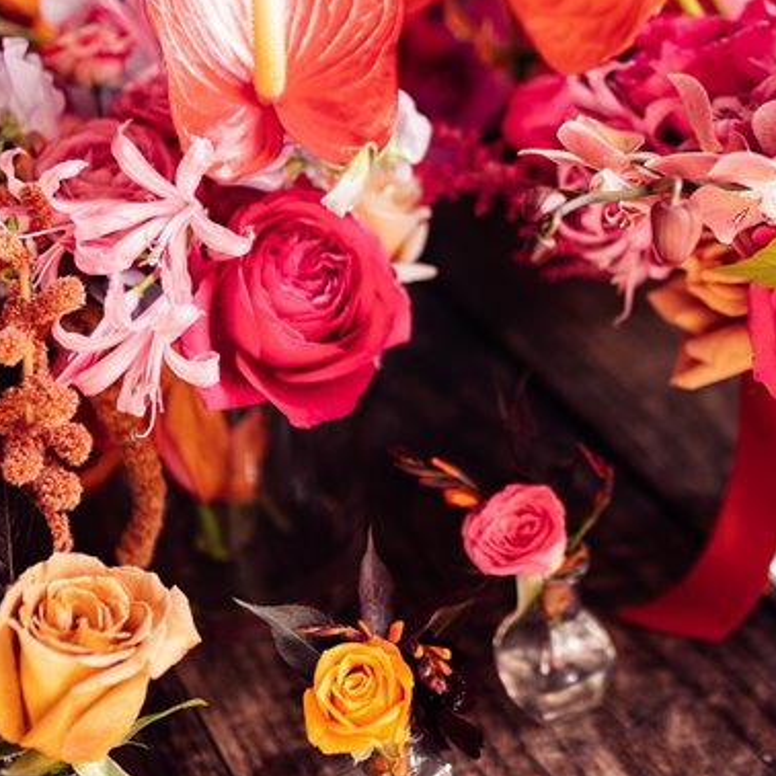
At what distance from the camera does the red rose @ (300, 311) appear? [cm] about 89.7 cm
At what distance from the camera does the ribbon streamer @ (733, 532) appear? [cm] about 103.5 cm
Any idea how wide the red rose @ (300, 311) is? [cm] about 7.0 cm
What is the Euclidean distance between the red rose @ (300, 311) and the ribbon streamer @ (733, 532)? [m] about 0.222 m
